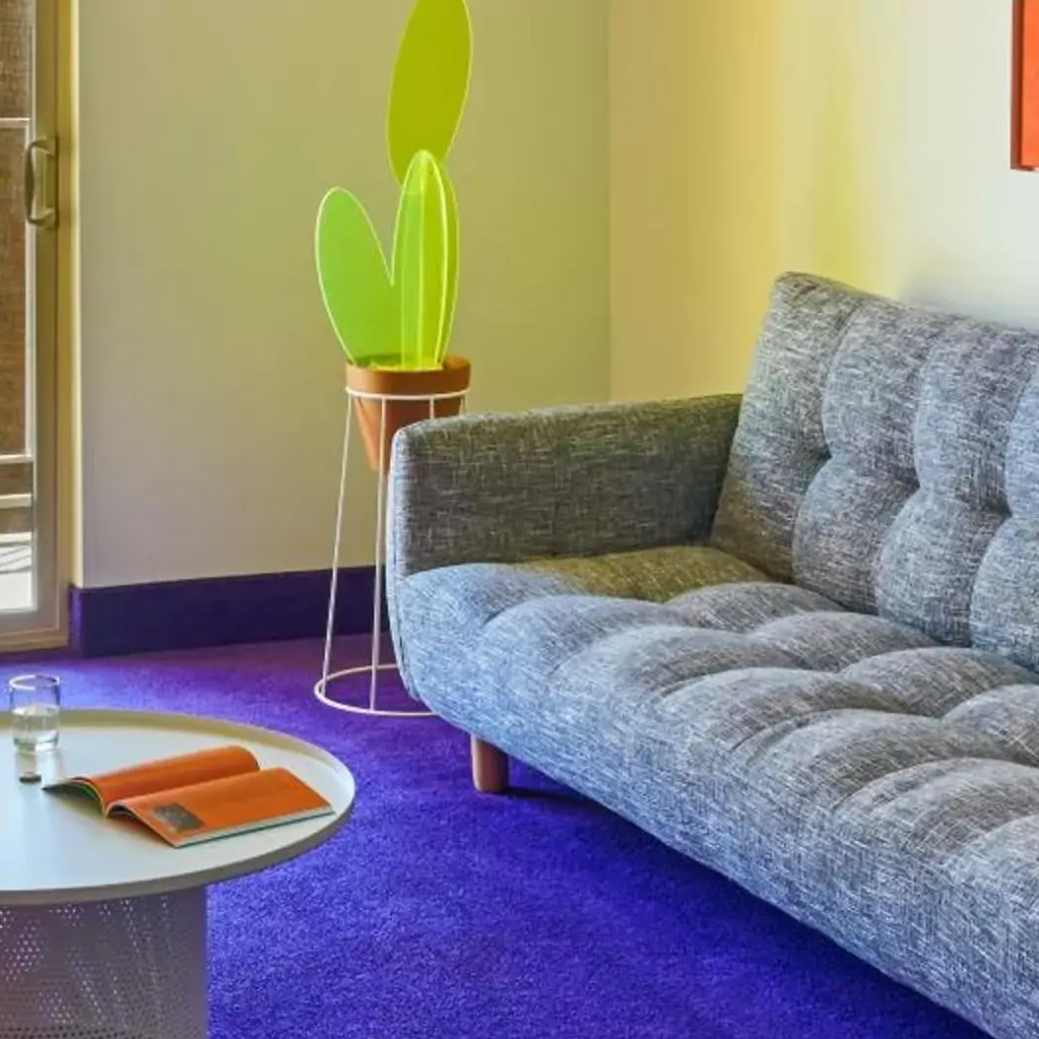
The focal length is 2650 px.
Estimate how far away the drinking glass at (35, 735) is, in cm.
353.3
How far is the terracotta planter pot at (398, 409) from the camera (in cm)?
517.6
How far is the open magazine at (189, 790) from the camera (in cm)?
334.8
